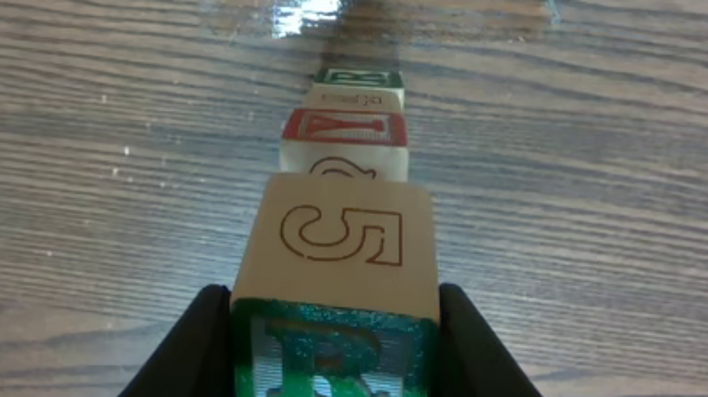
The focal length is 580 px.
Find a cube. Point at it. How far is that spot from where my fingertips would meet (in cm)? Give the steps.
Where the fingertips would meet: pixel (311, 321), depth ≈ 9.5 cm
Cube: pixel (336, 295), depth ≈ 8.2 cm
Forward = object depth - fingertip depth = 8.2 - 9.5 = -1.3 cm
Right of the fingertips ≈ 0.4 cm
Down from the fingertips ≈ -0.8 cm
Straight-line distance = √(forward² + right² + down²) = √((-1.3)² + 0.4² + (-0.8)²) = 1.6 cm
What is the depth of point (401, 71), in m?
0.214
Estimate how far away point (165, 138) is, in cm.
22.9
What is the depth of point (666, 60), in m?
0.206
